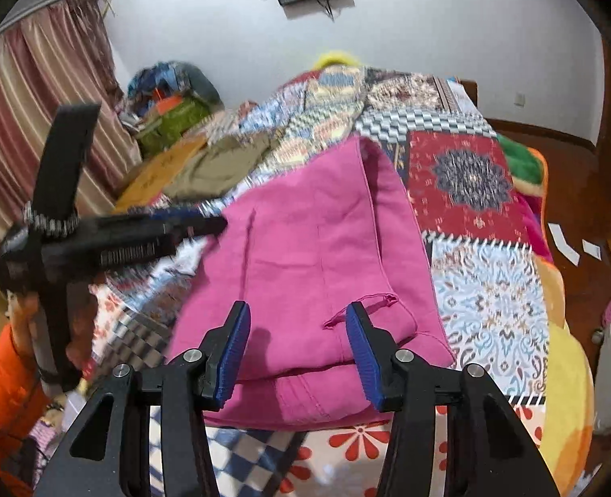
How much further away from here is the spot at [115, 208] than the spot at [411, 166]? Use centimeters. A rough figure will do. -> 45 cm
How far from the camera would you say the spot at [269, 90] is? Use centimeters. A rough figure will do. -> 142 cm
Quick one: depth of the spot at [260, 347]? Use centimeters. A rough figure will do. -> 11 cm
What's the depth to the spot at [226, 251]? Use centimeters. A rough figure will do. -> 18 cm
